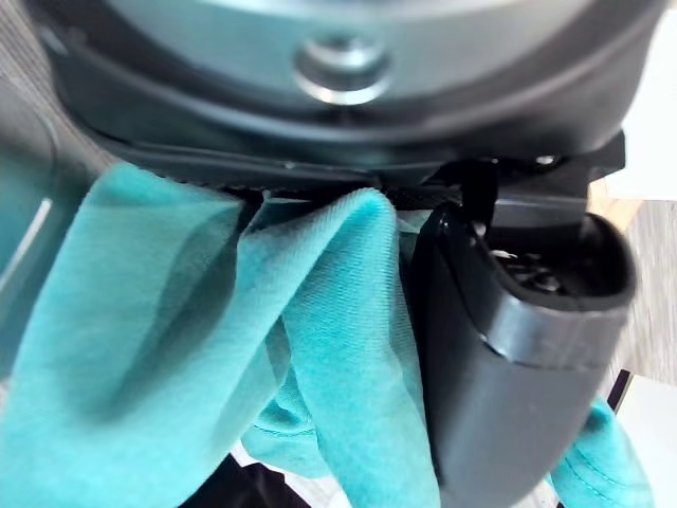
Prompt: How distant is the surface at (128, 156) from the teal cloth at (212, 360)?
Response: 4 cm.

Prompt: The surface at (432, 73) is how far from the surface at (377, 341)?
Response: 4 cm.

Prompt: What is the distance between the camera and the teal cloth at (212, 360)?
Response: 6 cm.

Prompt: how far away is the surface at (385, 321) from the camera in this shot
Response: 6 cm.

